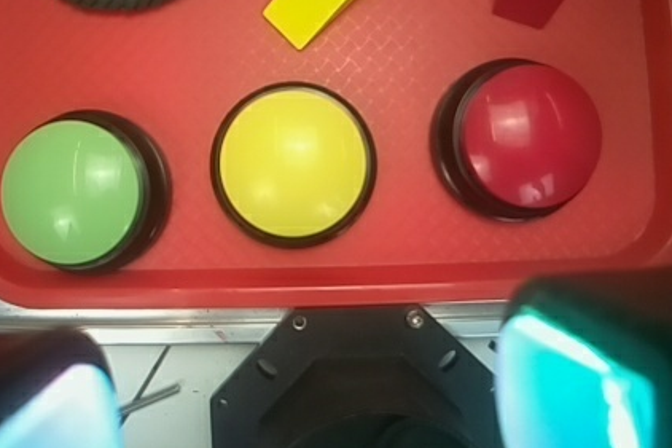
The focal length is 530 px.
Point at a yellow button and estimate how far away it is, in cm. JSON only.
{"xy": [292, 166], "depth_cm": 25.2}
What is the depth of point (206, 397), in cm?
28.7
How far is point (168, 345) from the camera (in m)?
0.29
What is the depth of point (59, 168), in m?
0.25
